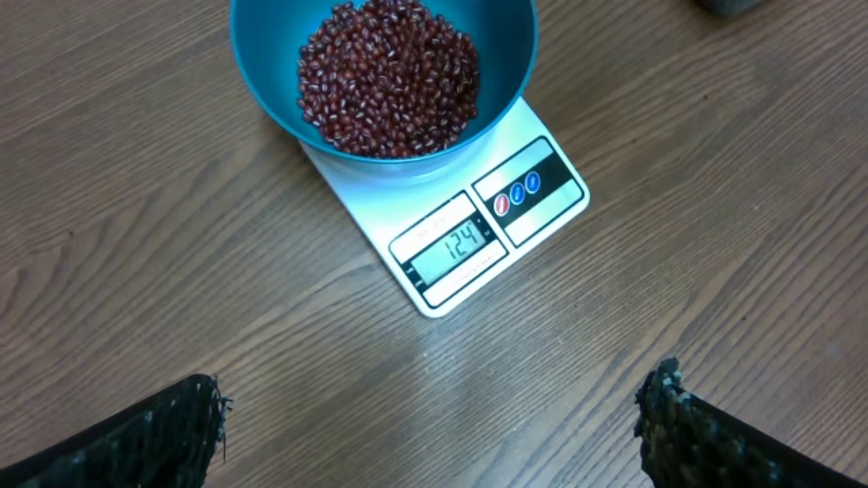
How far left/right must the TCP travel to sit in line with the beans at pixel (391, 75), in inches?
Left by 1.1 in.
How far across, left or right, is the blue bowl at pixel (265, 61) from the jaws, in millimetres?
Left by 99 mm.
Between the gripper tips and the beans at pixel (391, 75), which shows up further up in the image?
The beans at pixel (391, 75).
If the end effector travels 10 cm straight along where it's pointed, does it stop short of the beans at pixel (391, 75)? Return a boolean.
True
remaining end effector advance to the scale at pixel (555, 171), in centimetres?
23.9 cm.
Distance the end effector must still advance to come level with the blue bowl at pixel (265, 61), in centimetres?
20.4 cm.
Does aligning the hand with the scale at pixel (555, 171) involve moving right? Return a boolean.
True
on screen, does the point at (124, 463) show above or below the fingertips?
Below.
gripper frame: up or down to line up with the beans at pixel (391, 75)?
Up.
